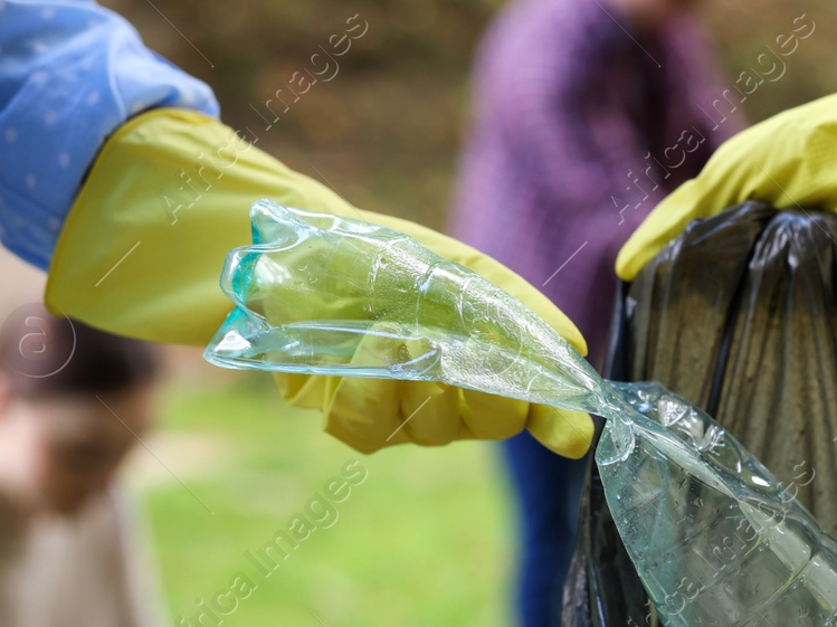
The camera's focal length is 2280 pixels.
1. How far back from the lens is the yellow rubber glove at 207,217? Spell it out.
eighty-eight centimetres
